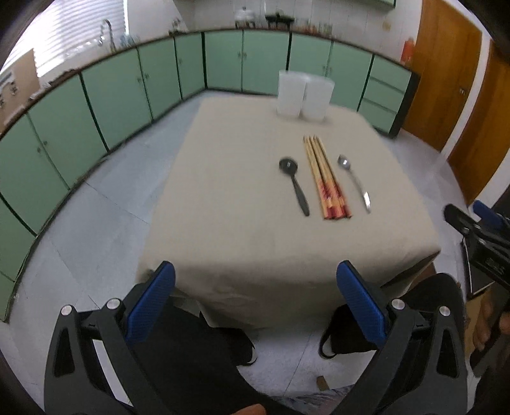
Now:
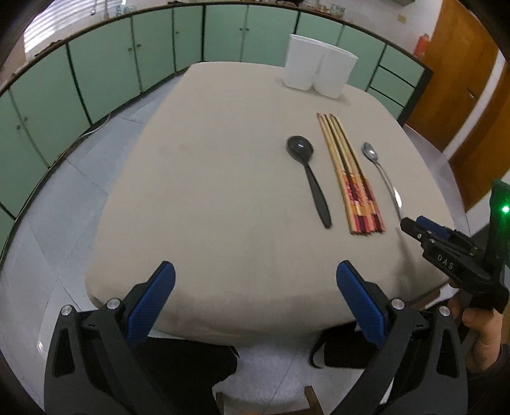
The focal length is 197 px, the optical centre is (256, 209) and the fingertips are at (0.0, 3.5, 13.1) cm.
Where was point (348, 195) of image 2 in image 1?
[323, 194]
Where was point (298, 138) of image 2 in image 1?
[286, 159]
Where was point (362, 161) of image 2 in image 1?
[336, 170]
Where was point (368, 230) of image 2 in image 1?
[337, 216]
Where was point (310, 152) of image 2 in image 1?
[295, 169]
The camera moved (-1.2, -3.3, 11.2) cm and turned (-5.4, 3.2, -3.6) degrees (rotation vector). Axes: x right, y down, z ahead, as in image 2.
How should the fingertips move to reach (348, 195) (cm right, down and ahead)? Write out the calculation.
Same point in image 1: (323, 194)
Lens distortion: too large to triangulate
Depth by eye ≈ 21.8 cm
Right of the camera ≈ 11.2 cm
Down from the camera ≈ -1.7 cm
From the fingertips = (right, down, depth) - fingertips = (11.2, -1.7, 21.8) - (0.0, 3.5, 13.1) = (11.2, -5.2, 8.7) cm
Between the fingers? no
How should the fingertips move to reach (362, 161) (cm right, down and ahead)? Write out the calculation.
Same point in image 1: (336, 170)
Lens distortion: too large to triangulate
Depth by eye ≈ 26.5 cm
Right of the camera ≈ 16.4 cm
Down from the camera ≈ -7.5 cm
From the fingertips = (right, down, depth) - fingertips = (16.4, -7.5, 26.5) - (0.0, 3.5, 13.1) = (16.4, -11.0, 13.4) cm
Between the fingers? no
